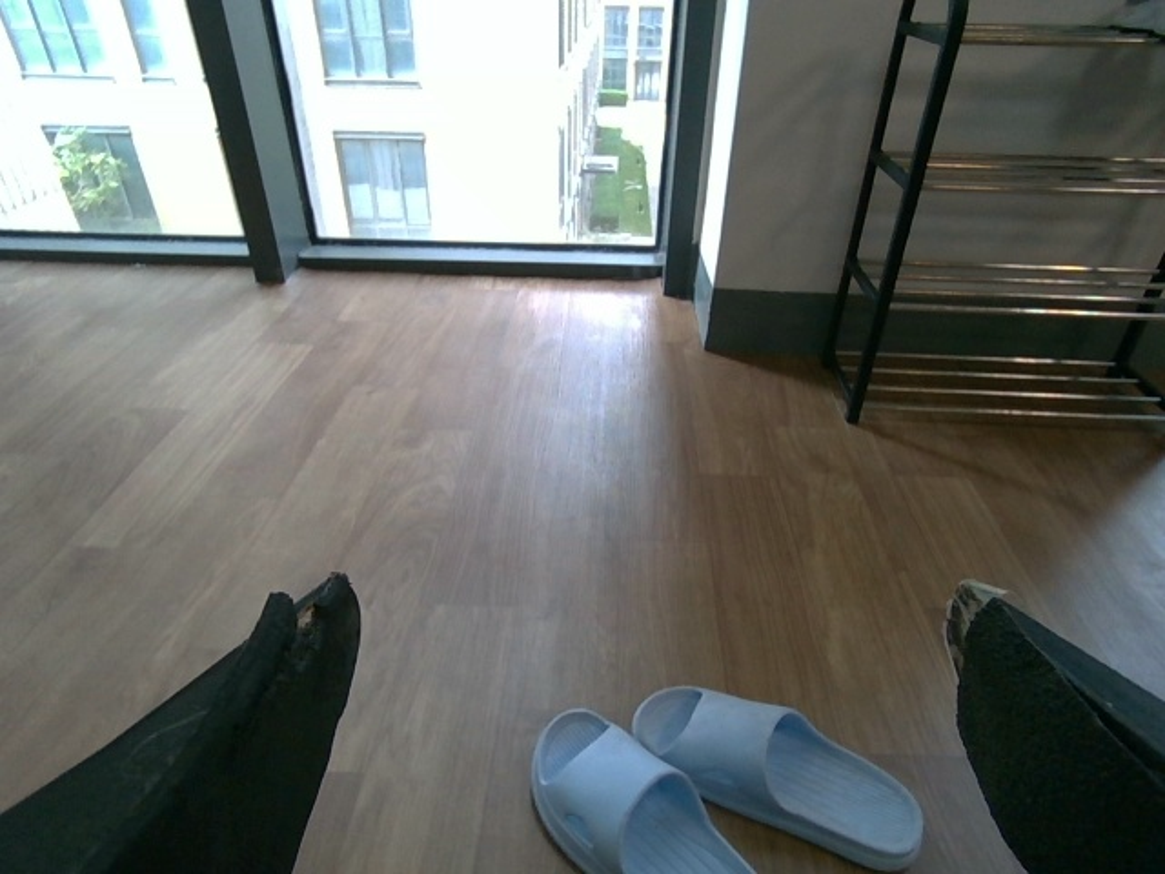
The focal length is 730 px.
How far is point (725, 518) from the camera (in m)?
0.888
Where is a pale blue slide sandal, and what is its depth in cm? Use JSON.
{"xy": [758, 760], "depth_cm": 55.9}
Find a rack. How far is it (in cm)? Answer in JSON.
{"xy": [1029, 386], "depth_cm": 119.4}
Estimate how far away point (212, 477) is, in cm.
96.8
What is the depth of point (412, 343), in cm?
136.3
